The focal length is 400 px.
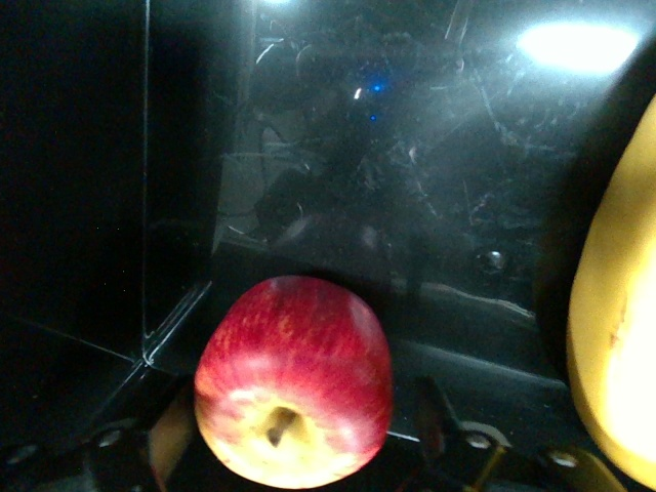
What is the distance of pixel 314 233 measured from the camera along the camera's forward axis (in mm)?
168

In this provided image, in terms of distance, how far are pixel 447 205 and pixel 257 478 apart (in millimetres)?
122

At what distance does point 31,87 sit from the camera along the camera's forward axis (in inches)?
4.27

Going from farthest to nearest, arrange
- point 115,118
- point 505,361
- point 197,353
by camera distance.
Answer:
point 197,353
point 505,361
point 115,118

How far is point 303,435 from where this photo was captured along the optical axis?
127 mm

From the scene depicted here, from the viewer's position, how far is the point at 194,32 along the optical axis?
0.464 ft

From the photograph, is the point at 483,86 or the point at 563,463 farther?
the point at 483,86

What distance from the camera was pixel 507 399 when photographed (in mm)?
189

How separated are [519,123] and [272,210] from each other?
99mm

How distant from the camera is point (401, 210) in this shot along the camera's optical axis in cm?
15.8

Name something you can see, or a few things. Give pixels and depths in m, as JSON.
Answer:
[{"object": "deep-red apple", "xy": [294, 382], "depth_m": 0.120}]

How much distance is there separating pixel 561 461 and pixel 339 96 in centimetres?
12.9

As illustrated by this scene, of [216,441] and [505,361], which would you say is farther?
[505,361]

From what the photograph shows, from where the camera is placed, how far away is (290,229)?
0.554 ft

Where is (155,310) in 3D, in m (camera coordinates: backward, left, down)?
(-0.196, 0.087, 0.030)

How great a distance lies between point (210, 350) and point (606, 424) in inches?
5.74

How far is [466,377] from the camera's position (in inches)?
7.38

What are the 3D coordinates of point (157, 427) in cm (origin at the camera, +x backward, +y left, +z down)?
(-11.8, 5.2, 5.3)
